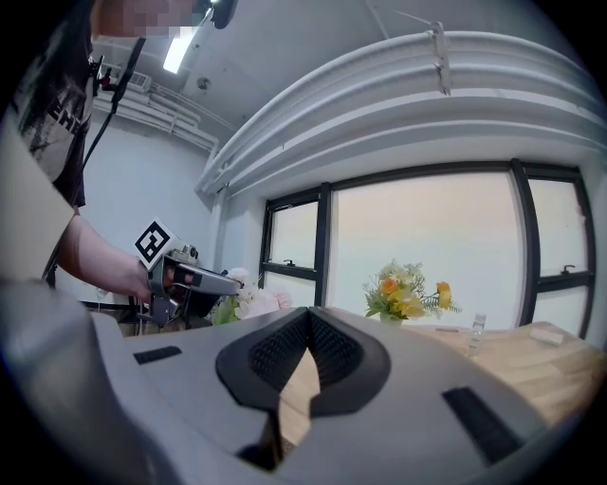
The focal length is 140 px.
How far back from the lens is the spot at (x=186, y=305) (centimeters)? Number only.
17.1
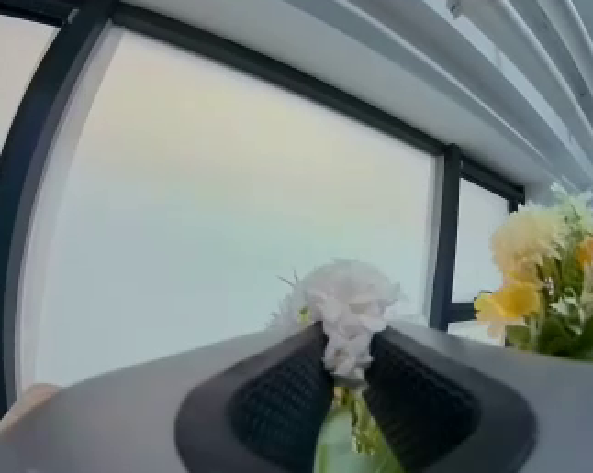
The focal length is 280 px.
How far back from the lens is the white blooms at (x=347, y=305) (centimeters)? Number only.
10.2
